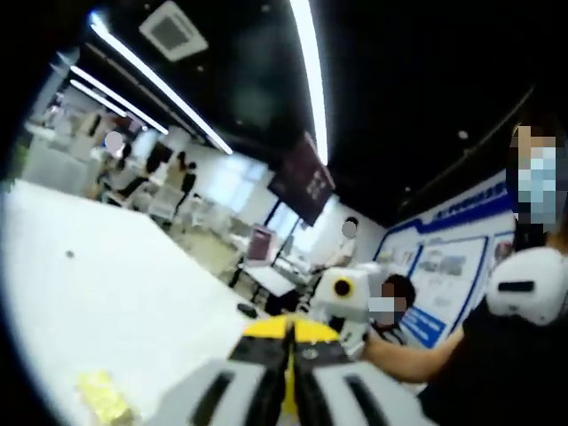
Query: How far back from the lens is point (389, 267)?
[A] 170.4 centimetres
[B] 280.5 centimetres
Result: [B] 280.5 centimetres
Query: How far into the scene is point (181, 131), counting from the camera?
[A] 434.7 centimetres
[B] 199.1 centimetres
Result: [A] 434.7 centimetres
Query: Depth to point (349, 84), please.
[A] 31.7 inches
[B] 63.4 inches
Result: [B] 63.4 inches
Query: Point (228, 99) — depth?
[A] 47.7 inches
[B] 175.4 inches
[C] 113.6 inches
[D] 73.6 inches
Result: [C] 113.6 inches
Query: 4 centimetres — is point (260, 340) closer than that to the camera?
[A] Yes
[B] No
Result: [B] No
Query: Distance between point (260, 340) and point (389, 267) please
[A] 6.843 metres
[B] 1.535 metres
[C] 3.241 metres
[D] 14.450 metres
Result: [C] 3.241 metres
